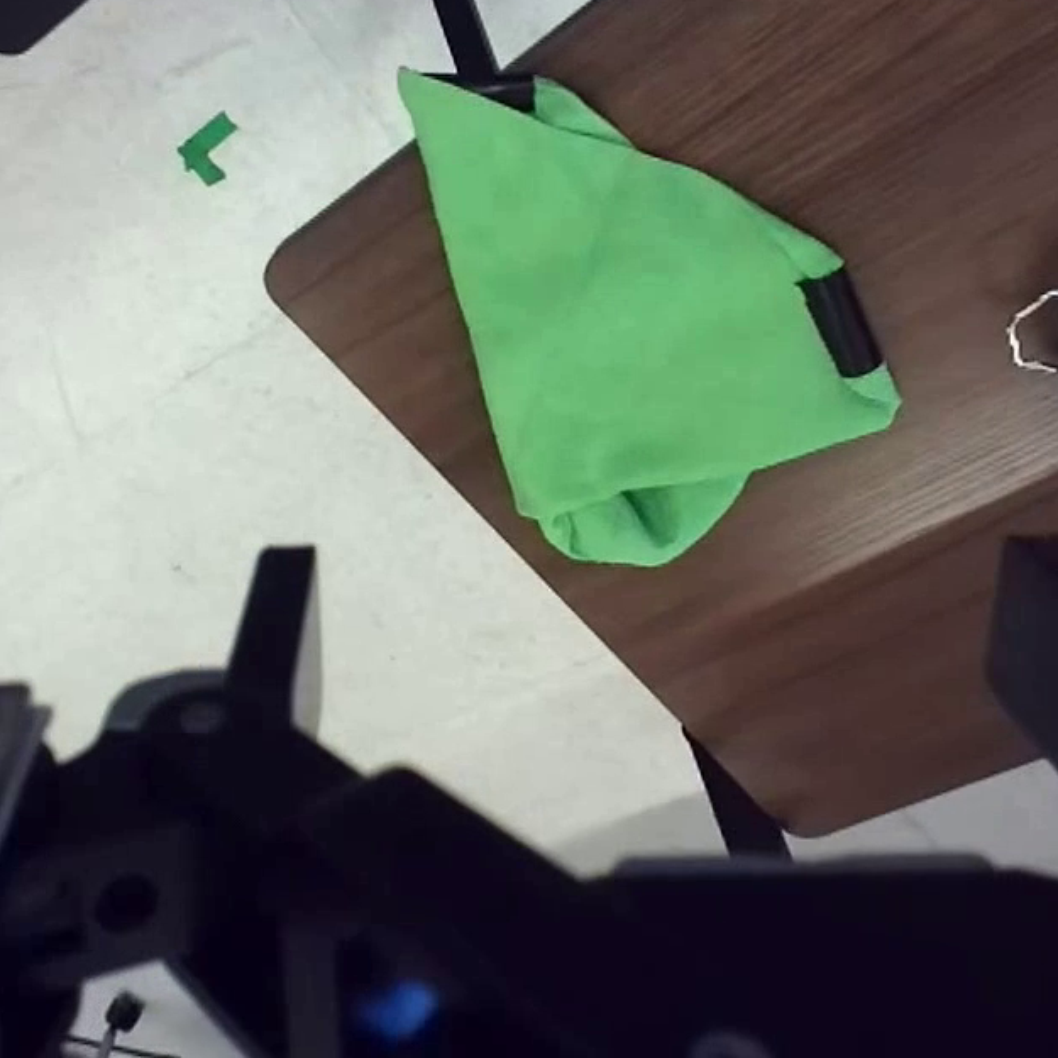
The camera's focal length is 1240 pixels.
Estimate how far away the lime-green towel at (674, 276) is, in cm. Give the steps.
Real size ≈ 15.1 cm
Endpoints: (467, 336), (814, 237)
Size in pixels = √((814 − 467)² + (336 − 237)²) = 361 px
Distance from the camera = focal length × real size / size in pixels = 1240 × 15.1 / 361 = 51.9 cm
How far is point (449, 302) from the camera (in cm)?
55.4
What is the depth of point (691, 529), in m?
0.576
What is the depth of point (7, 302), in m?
1.505
